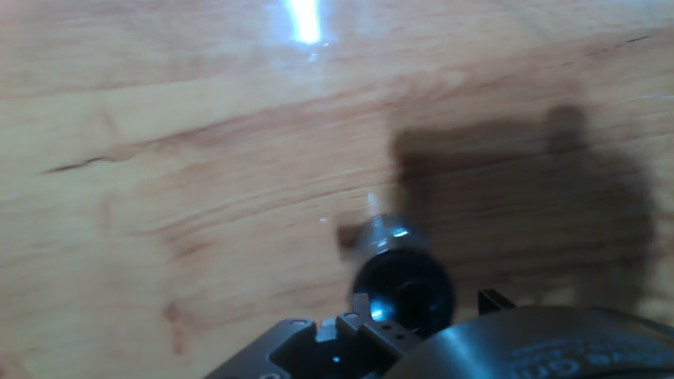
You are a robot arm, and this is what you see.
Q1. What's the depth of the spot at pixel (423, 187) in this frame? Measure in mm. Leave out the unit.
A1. 387

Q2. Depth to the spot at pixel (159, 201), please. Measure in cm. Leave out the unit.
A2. 39.2

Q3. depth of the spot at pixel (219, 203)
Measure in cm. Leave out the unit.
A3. 39.2

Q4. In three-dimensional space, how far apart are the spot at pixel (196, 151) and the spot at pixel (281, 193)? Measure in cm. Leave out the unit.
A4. 7.6

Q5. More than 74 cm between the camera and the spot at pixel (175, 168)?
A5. No.

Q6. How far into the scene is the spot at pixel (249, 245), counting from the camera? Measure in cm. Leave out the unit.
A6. 40.1

